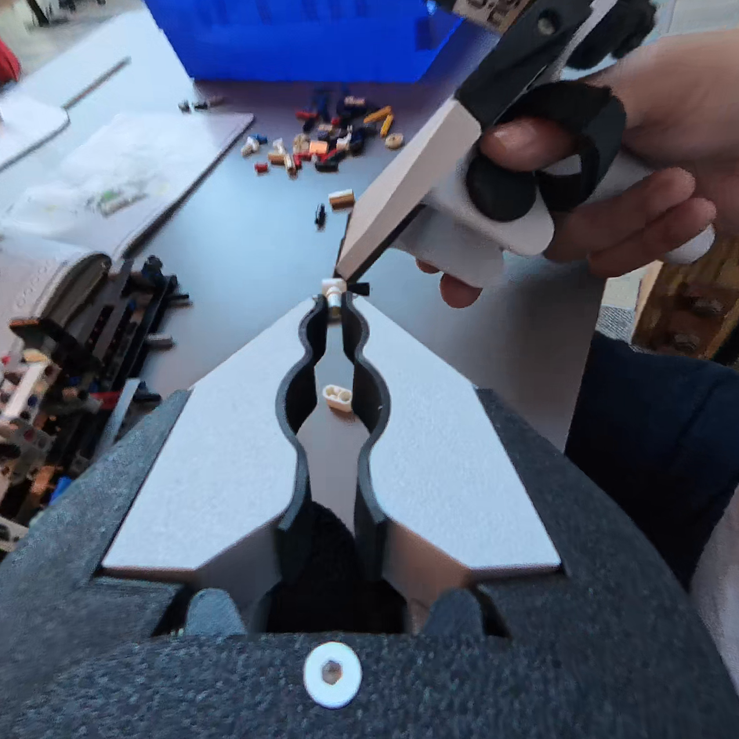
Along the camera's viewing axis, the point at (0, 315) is 28.4 cm out.
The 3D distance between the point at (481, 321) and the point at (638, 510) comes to 17.0 cm.
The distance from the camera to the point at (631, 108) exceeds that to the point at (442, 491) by 8.6 cm.
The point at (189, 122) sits 42.0 cm from the camera.
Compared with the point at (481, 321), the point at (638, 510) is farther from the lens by 6.9 cm.
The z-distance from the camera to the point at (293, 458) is 8.1 cm.
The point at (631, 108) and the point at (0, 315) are 35.4 cm apart.
